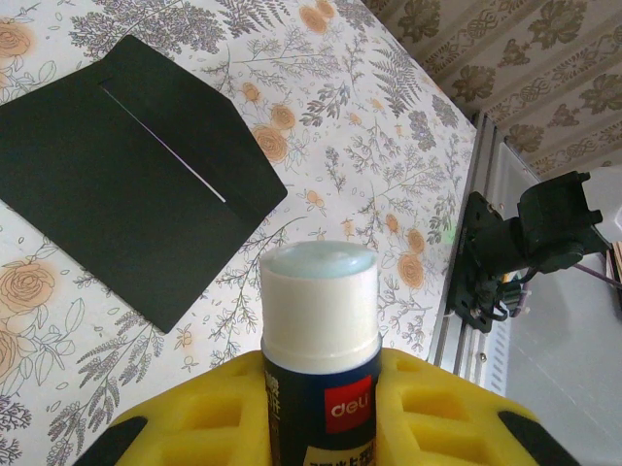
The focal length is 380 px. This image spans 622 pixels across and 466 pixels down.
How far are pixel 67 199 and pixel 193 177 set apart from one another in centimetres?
8.9

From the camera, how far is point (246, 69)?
0.375 meters

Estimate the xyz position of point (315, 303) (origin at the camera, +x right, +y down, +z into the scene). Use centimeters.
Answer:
(0.0, 1.2, 6.8)

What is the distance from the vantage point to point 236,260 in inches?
11.75

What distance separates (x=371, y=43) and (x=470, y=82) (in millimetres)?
214

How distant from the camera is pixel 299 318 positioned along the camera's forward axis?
0.069 metres

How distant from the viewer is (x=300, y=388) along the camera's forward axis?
0.234 feet

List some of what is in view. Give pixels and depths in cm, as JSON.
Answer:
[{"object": "white-and-navy glue stick", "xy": [320, 310], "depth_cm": 6.8}]

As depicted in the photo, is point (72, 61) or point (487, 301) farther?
point (487, 301)

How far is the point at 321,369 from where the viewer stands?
70mm

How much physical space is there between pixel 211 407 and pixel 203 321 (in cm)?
20.6

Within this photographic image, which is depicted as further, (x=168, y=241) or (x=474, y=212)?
(x=474, y=212)

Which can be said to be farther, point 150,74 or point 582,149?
point 582,149

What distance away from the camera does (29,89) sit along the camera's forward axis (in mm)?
253

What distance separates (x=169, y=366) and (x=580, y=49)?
67.0 cm

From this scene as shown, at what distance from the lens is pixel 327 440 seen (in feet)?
0.238

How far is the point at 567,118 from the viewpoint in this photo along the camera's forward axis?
0.620 m

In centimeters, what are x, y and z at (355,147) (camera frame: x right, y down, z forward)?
(4.7, -9.9, 43.2)
